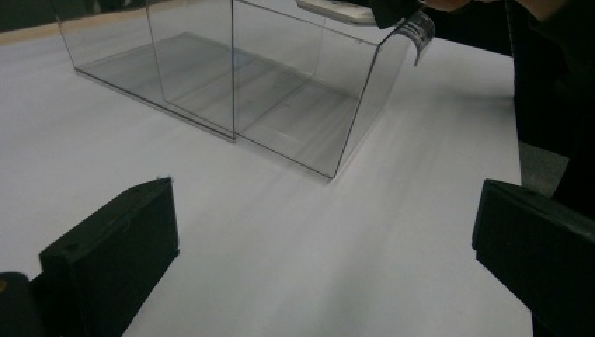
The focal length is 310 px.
1. closer to camera: the box at pixel [240, 77] or point [444, 296]?
Point [444, 296]
2. Quick one: depth of point [249, 104]?
0.221 m
3. Distance from camera to point [31, 91] minus distance to point [355, 202]: what is it?
0.049 m
4. How far away does point [240, 160] sit from the point where this was shot?
0.231 m
5. Using depth, how far is point [184, 31] from the box at pixel [240, 77]?
0.050 m
6. Where along the depth axis is point [184, 31], counting from the camera?
0.208 m
7. Roughly how far is point [132, 16] from point [31, 91] in the actual scene?
0.123 m
8. What distance separates point [132, 16] from the camera?
0.226 m
